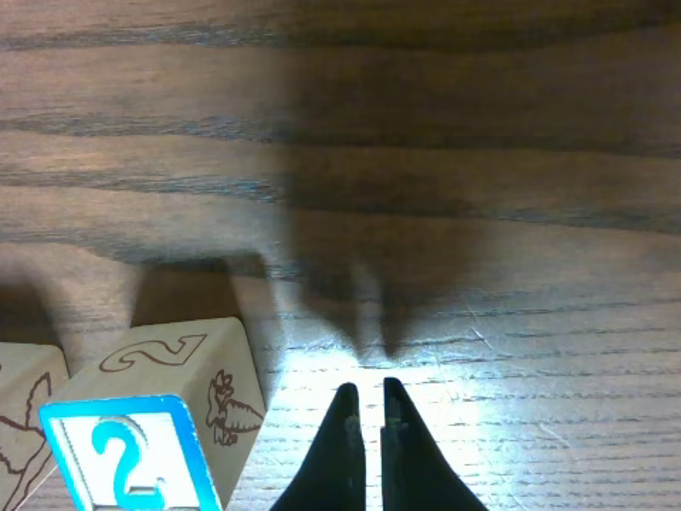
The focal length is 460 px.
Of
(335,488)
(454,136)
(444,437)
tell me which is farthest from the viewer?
(444,437)

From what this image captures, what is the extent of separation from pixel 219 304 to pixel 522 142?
7.4cm

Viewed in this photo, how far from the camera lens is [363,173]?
9.4 centimetres

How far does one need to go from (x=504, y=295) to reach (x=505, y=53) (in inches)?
1.91

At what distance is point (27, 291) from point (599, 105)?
0.435ft

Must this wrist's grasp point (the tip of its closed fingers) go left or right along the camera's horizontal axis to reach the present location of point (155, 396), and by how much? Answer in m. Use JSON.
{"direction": "left", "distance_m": 0.036}

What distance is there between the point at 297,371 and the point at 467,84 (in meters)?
0.073

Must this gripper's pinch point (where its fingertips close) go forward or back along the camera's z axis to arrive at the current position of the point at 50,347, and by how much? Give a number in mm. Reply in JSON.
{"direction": "forward", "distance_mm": 22}

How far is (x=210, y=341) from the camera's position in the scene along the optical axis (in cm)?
9.8

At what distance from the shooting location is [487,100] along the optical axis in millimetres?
86

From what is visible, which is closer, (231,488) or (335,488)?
(335,488)

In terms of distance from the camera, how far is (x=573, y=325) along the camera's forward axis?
9.8cm

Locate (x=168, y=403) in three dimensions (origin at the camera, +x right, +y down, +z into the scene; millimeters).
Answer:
(-30, 26, 82)

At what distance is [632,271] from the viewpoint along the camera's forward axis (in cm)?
9.3

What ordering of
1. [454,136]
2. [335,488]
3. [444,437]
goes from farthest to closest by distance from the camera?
[444,437], [454,136], [335,488]

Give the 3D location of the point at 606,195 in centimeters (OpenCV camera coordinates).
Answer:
(5.3, -1.2, 8.9)

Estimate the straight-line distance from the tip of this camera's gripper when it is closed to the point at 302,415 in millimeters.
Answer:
24

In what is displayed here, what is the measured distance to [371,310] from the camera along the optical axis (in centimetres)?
10.3

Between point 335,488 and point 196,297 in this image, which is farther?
point 196,297

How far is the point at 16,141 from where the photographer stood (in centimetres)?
10.2

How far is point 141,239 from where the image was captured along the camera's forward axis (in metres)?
0.105

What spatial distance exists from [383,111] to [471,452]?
3.26 inches

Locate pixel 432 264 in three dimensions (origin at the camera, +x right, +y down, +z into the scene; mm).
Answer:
(20, 2, 98)

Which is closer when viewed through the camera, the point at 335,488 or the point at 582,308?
the point at 335,488

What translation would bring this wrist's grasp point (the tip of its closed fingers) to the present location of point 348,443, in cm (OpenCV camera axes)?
(-0.2, -0.6, -2.5)

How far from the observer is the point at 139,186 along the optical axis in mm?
101
